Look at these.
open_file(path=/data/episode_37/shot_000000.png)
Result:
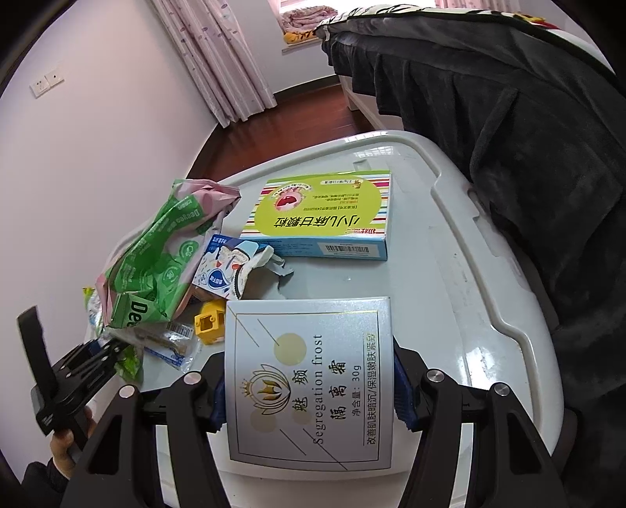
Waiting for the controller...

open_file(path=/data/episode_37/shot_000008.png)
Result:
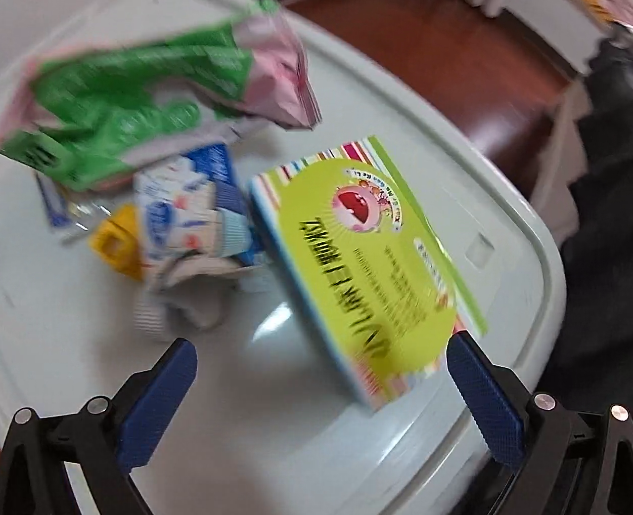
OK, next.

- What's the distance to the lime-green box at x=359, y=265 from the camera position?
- 15.1 centimetres
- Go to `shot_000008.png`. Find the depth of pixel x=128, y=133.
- 13.4 centimetres
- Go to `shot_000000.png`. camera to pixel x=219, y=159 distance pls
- 133.0 centimetres
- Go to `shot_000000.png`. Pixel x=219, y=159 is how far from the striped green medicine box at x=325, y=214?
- 142.6 centimetres
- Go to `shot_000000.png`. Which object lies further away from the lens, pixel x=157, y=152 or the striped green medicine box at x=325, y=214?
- Pixel x=157, y=152
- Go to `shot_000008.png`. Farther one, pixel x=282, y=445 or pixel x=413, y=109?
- Pixel x=413, y=109
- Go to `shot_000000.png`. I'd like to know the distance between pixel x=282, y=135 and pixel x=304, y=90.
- 68.8 centimetres
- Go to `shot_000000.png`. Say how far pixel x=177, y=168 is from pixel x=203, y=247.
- 121.6 centimetres
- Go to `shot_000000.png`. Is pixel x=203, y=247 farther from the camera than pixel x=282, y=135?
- No
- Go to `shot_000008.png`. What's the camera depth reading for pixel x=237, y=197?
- 13.9 centimetres
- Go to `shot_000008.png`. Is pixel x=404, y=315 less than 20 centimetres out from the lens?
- Yes
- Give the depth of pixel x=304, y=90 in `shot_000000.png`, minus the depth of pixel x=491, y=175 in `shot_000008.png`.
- 130.7 centimetres
